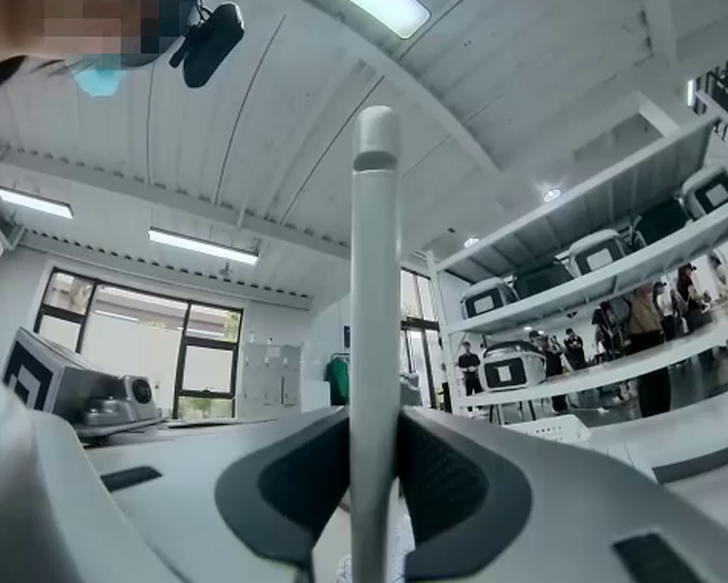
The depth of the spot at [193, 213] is 73.0 in.
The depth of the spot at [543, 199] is 121.2 in.
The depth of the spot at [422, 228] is 91.6 in.
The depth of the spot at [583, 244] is 32.5 in.
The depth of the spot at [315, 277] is 139.7 in.
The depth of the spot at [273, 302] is 150.1 in.
